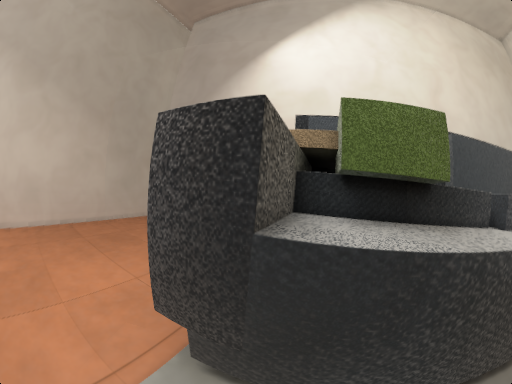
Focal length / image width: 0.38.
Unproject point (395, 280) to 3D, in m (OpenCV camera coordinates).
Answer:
(0.183, 0.116, 0.188)

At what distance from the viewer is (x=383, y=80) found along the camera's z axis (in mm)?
1270

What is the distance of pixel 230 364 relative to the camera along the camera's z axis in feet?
0.90

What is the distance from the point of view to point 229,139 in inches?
10.75

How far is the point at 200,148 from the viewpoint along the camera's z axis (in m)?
0.29

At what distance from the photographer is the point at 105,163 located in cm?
158.6

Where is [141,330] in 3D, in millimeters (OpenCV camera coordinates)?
(-367, 444, 426)

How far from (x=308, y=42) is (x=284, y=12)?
2.173 feet

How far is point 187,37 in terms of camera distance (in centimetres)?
228.6

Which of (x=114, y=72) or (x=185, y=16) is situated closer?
(x=114, y=72)

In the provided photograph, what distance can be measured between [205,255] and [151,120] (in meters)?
2.43

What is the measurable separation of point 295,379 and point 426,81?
2.26 meters

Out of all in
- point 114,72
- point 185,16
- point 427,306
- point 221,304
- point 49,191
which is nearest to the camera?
point 427,306

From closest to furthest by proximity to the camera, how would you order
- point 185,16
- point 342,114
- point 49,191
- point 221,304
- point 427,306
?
point 427,306 → point 221,304 → point 342,114 → point 49,191 → point 185,16

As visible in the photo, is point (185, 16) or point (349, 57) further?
point (185, 16)

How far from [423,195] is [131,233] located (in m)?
1.87

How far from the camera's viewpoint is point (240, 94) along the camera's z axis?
176.7cm

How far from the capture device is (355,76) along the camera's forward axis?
1.37 m

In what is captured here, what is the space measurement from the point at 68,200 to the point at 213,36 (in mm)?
2565

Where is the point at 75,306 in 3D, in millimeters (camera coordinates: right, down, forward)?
(-661, 420, 389)

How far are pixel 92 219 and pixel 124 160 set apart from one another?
2.479 ft

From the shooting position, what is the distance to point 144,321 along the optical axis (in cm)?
47.4
